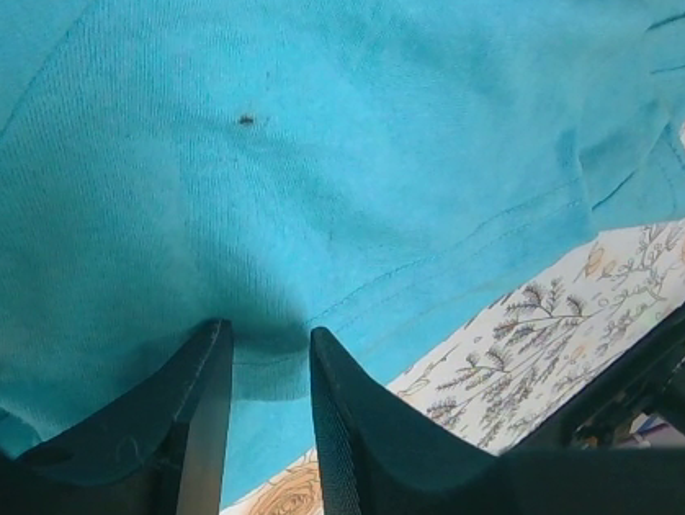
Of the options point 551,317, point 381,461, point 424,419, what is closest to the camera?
point 381,461

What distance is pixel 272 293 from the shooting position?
0.471 ft

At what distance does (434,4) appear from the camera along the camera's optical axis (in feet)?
0.429

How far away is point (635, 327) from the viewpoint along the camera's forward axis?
1.209ft

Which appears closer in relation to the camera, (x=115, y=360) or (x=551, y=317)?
(x=115, y=360)

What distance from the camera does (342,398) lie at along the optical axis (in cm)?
9.7

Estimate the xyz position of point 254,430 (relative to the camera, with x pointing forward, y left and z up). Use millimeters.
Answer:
(173, 24, -47)

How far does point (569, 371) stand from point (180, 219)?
0.274 m

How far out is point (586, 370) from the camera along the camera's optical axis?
35.6 centimetres

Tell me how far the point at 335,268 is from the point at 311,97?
4.7 centimetres

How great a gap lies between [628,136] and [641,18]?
0.043 metres

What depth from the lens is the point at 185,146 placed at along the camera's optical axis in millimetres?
110

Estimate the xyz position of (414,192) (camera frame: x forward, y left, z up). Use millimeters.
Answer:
(161, -17, 16)

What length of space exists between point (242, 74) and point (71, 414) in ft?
0.240

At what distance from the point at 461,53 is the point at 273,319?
7.3 centimetres

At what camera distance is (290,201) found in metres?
0.135

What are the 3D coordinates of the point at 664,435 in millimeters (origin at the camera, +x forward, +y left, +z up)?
(461, -219, -122)

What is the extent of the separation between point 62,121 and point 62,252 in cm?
2.3

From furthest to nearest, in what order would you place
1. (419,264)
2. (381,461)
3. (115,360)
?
(419,264) → (115,360) → (381,461)

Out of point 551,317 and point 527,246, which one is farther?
point 551,317

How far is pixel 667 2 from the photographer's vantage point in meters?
0.203

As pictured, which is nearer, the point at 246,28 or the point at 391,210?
the point at 246,28

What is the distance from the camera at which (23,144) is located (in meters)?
0.087
